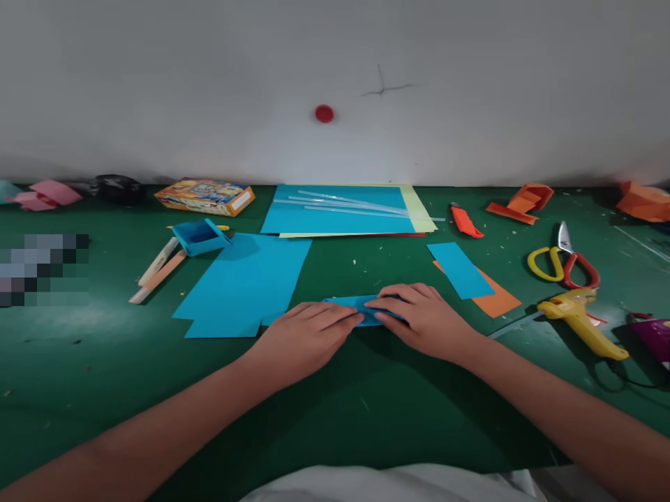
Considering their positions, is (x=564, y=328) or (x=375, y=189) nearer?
(x=564, y=328)

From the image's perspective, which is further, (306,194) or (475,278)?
(306,194)

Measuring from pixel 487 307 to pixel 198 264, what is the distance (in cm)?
46.9

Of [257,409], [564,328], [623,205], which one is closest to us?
[257,409]

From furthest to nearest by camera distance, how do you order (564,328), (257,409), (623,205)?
(623,205) > (564,328) > (257,409)

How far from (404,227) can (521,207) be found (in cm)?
27.1

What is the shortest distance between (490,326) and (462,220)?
271mm

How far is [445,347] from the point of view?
23.5cm

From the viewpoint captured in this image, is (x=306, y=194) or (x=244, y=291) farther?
(x=306, y=194)

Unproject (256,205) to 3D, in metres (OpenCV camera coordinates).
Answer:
(-0.166, -0.131, 0.506)

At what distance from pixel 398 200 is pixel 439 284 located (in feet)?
0.908

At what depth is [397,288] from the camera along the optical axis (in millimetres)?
300

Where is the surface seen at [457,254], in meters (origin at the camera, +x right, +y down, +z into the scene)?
(0.228, 0.010, 0.390)

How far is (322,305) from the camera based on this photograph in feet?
0.918

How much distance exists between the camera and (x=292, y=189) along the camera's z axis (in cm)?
53.6

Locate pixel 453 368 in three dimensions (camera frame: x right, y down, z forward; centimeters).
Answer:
(14.7, 19.4, 25.7)

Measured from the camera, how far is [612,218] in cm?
45.2

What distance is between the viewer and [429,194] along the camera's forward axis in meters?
0.533

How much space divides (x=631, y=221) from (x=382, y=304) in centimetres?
67.2

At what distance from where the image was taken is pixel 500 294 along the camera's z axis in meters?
0.327

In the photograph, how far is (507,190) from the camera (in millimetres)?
554

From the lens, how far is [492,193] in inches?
21.26

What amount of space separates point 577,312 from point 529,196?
322mm
